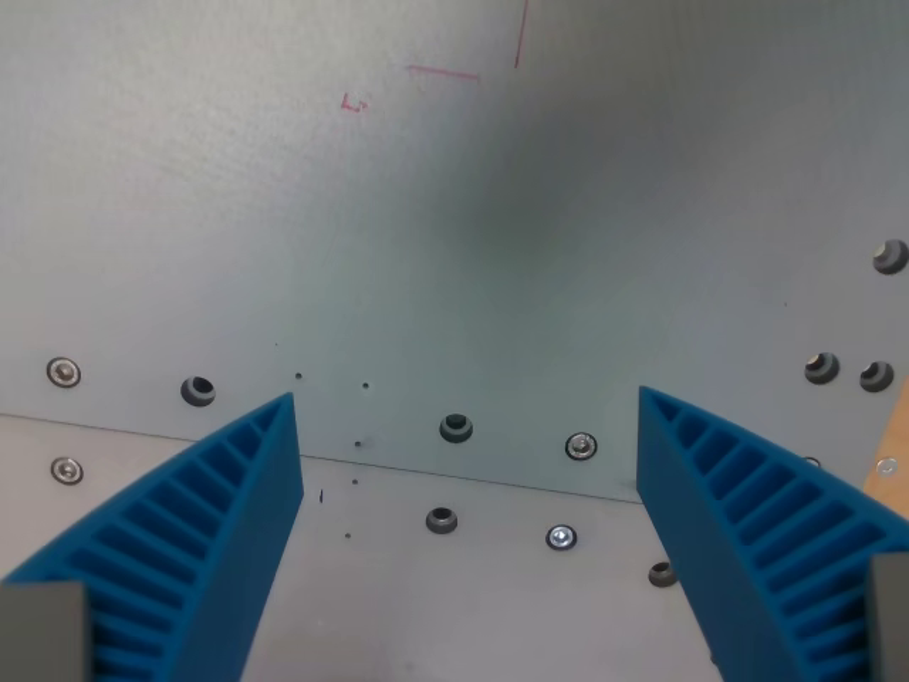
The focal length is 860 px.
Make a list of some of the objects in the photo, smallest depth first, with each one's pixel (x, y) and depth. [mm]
metal screw: [61, 371], 462 mm
metal screw: [581, 445], 481 mm
metal screw: [66, 471], 486 mm
metal screw: [886, 466], 491 mm
metal screw: [561, 537], 504 mm

